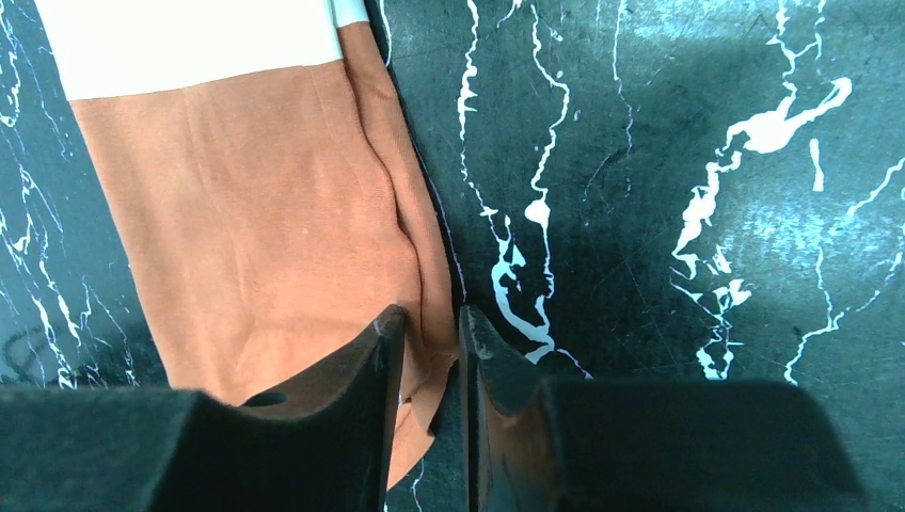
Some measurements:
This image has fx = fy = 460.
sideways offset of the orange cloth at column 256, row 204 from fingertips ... Left 2.5 inches
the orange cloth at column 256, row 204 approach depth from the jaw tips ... 1.7 inches
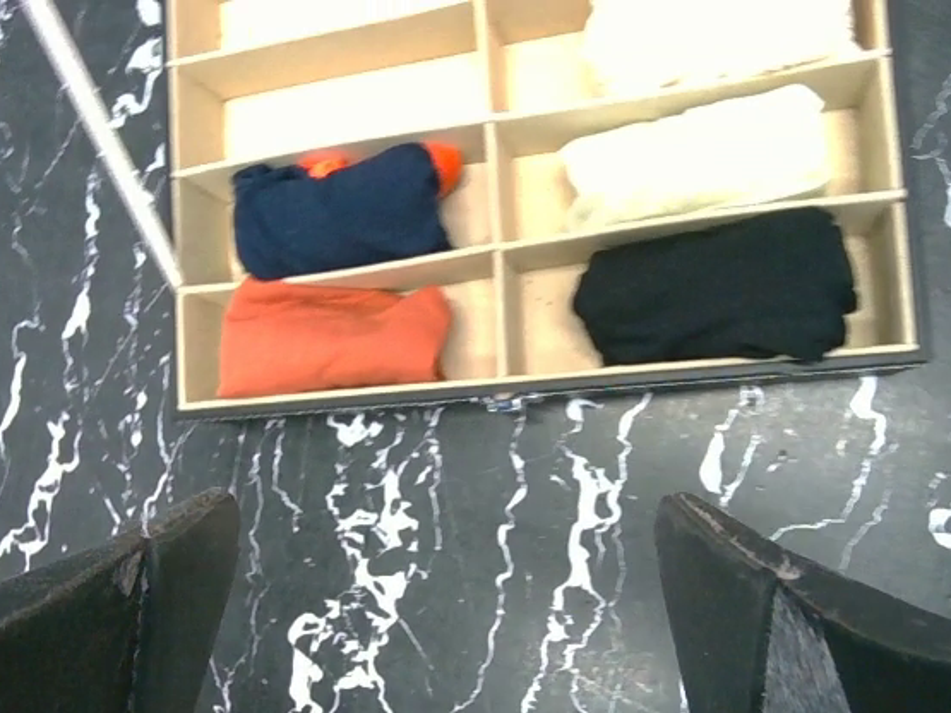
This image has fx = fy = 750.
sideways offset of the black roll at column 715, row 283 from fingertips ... Right 4.0 inches
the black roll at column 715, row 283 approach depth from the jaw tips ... 5.7 inches
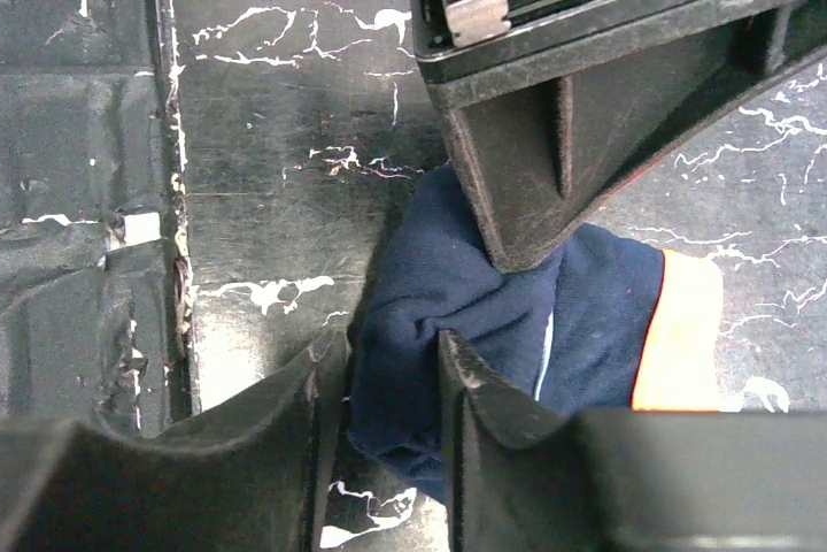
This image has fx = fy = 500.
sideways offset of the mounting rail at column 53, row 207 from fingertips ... Left 4.1 inches
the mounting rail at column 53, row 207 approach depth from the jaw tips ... 1.4 inches
